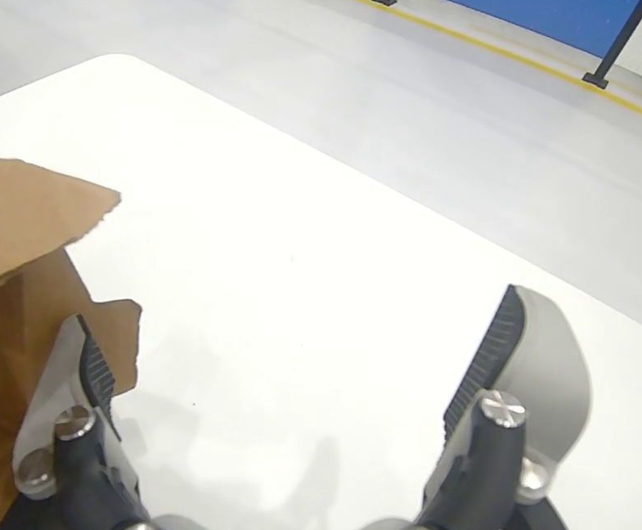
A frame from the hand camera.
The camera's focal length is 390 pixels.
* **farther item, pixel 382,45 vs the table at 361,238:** pixel 382,45
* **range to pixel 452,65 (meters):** 2.5
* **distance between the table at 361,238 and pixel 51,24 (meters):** 2.8
